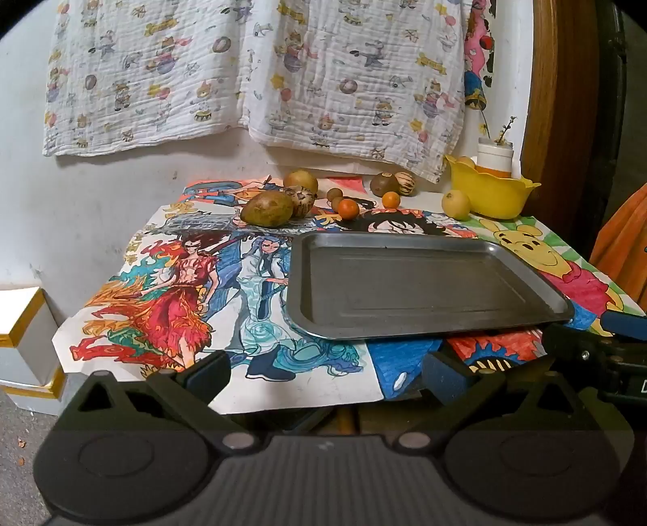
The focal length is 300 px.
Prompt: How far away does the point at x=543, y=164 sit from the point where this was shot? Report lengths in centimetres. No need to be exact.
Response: I'd estimate 52 cm.

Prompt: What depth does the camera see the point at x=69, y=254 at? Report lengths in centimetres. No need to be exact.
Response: Its depth is about 58 cm.

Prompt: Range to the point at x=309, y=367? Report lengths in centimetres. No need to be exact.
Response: Roughly 21 cm from the viewpoint.

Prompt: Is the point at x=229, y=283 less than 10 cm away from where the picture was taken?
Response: no

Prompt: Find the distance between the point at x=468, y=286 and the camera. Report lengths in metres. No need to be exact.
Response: Its depth is about 0.32 m.

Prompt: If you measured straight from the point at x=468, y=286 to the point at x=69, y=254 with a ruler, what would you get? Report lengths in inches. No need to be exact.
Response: I get 35 in.

